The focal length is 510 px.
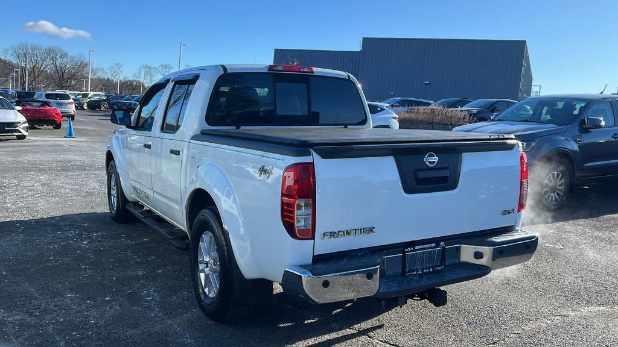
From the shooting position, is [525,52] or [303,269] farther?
[525,52]

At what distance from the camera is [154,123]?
5344 millimetres

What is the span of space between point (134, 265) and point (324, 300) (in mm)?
2889

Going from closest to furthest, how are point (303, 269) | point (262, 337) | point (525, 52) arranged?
point (303, 269), point (262, 337), point (525, 52)

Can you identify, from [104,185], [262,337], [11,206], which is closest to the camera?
[262,337]

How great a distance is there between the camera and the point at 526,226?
711cm

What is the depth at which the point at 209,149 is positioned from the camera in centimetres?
396

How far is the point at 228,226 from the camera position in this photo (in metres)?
3.54

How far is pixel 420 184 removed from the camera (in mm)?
3381

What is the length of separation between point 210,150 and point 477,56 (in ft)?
120

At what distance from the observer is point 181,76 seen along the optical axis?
5.11 meters

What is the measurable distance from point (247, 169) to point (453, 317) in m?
2.10

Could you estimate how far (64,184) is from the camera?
31.1ft

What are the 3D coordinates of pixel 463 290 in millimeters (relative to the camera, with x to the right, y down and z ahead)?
(1434, 1081, 4734)

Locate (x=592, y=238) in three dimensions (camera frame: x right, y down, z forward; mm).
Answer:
(3681, 851, 6641)

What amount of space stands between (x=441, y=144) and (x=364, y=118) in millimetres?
2021

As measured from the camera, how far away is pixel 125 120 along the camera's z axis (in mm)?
6070

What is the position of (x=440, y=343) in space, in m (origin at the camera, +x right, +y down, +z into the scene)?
(0.94, 1.22, 3.66)

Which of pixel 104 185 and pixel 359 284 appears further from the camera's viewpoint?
pixel 104 185

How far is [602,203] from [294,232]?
7837 millimetres

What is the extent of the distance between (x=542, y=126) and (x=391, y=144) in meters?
5.90

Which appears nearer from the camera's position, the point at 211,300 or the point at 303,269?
the point at 303,269

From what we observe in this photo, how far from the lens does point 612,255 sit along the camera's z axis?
19.6 ft
